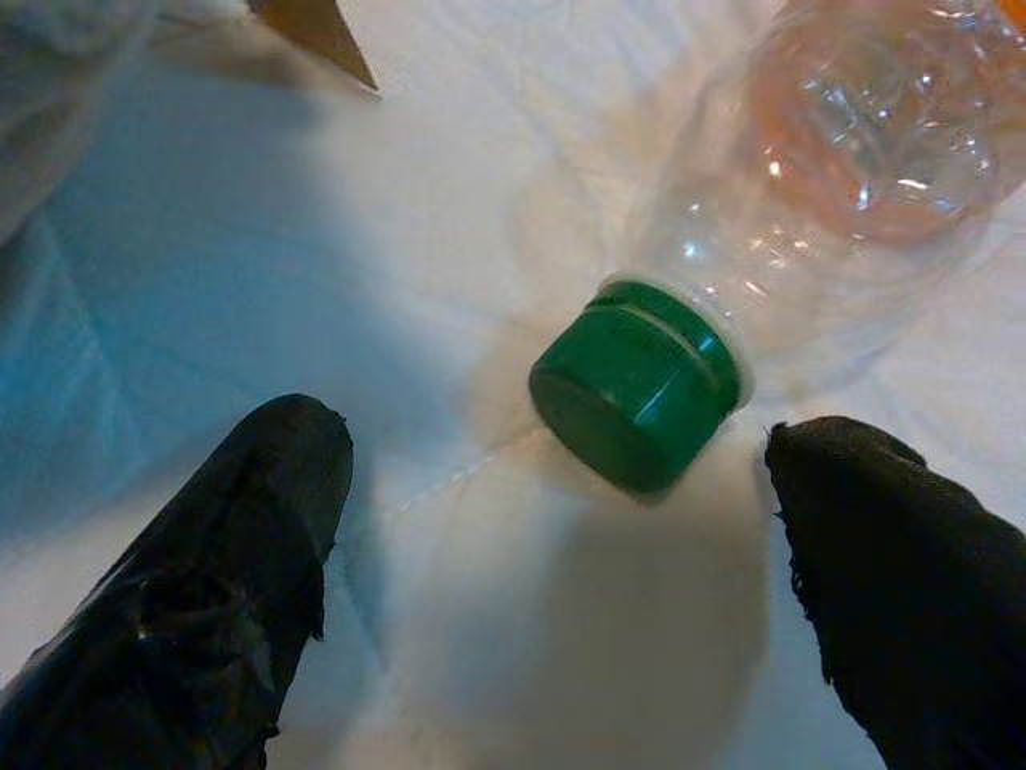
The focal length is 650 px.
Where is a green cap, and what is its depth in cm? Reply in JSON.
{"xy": [638, 384], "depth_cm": 9.9}
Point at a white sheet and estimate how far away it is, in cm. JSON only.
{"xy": [268, 231], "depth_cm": 13.4}
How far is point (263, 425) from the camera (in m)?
0.083
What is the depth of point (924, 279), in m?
0.133
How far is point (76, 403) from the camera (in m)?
0.113
